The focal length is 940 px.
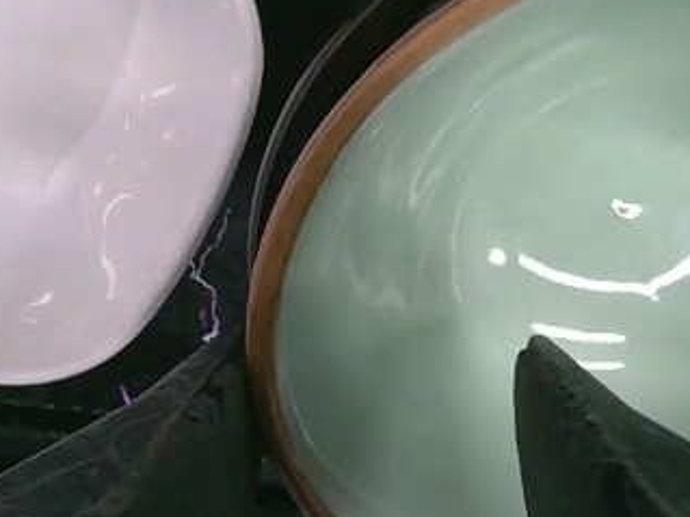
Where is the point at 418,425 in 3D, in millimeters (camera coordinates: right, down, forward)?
(12, 26, 146)

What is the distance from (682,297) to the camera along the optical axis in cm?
15.4

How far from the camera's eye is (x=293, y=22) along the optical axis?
192 millimetres

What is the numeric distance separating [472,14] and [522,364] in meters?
0.05

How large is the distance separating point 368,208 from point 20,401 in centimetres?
15.2

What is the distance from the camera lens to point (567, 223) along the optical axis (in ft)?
0.49

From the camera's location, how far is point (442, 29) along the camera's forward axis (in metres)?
0.10

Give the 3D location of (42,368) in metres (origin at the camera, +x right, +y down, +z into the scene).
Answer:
(-0.055, 0.020, 0.176)

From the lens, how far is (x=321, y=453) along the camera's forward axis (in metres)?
0.14

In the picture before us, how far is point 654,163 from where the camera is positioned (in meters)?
0.14

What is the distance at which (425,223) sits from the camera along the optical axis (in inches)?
5.48

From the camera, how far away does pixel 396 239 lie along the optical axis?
13.6cm

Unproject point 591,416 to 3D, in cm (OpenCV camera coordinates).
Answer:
(2.8, 1.8, 10.4)

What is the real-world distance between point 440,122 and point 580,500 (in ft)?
0.18

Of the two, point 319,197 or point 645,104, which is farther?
point 645,104

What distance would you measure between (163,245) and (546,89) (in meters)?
0.07

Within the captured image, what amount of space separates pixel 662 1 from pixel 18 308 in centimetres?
12.9

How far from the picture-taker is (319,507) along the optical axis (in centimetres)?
13.6

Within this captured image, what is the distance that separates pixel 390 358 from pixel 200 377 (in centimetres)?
3.2
